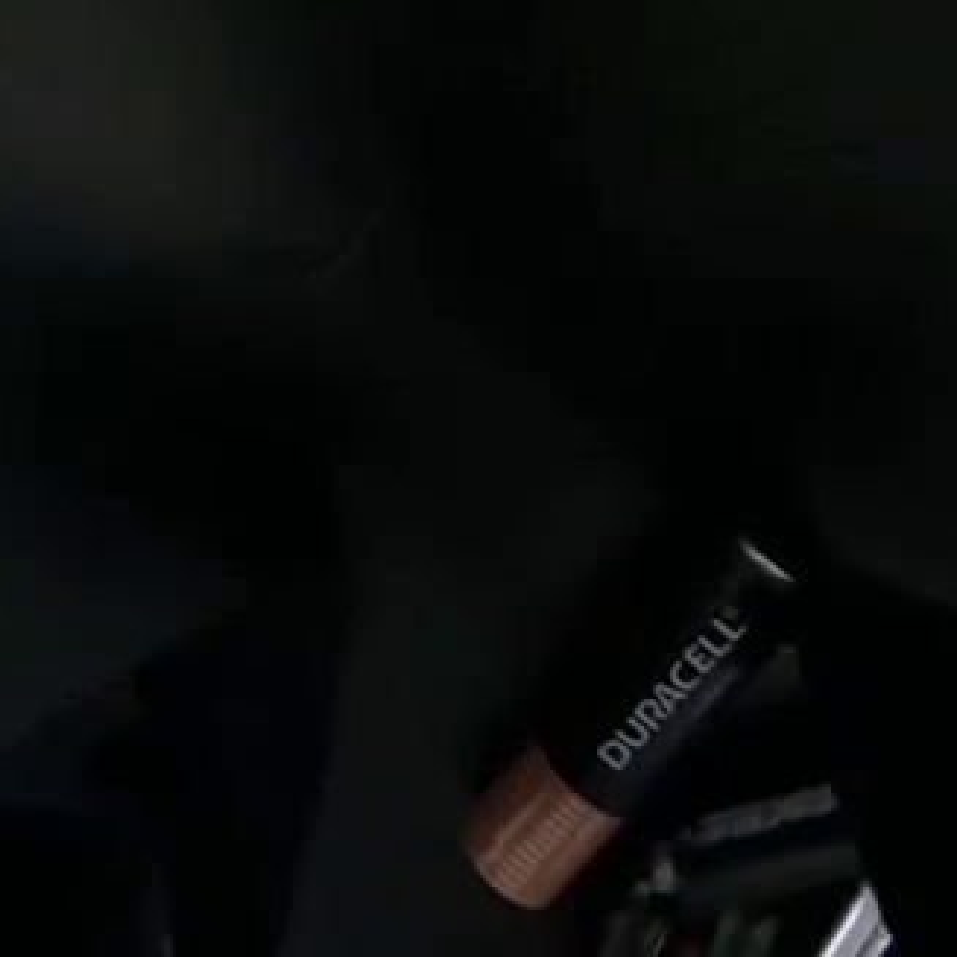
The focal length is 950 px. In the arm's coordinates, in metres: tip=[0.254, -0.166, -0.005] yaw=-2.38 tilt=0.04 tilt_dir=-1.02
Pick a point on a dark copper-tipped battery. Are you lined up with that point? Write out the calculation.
Dark copper-tipped battery: pixel (662, 668)
Where the gripper would land: (553, 577)
Error right in the picture ≈ 0.012 m
Error up in the picture ≈ -0.006 m
Picture right, in the arm's axes = (cos(yaw), sin(yaw)) = (cos(-2.38), sin(-2.38)) = (-0.724, -0.690)
Picture up, in the arm's axes = (-sin(yaw), cos(yaw)) = (0.690, -0.724)
Move = error right × picture right + error up × picture up = 0.012 × (-0.724, -0.690) + (-0.006) × (0.690, -0.724) = (-0.013, -0.004) m
Goal = tip + move = (0.254, -0.166) + (-0.013, -0.004) = (0.241, -0.170) m
Distance to move = √((-0.013)² + (-0.004)²) = 0.014 m
Lined up (within 0.02 m)? 0.014 < 0.02, so yes
